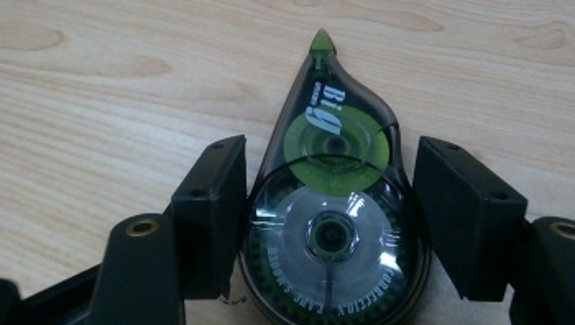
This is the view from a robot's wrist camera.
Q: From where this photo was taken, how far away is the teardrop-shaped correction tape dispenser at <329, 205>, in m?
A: ~0.078 meters.
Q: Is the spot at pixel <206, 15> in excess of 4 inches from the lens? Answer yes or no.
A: Yes.
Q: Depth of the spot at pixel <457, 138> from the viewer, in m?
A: ~0.119 meters.
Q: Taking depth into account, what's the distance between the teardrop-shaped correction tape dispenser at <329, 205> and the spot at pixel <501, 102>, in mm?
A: ~88 millimeters.
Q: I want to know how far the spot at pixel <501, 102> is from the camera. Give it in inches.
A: ~4.9 inches.
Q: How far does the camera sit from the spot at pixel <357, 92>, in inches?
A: ~3.6 inches.
